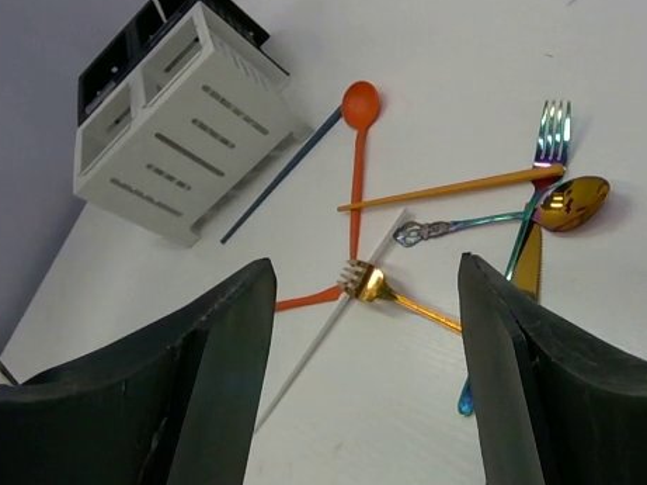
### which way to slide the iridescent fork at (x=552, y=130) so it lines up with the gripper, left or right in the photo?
Left.

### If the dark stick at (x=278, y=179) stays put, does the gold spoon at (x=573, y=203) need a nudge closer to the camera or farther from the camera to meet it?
Farther.

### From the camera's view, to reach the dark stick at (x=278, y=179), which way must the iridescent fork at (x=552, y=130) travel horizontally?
Left.

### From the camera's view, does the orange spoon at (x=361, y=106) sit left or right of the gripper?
Left.

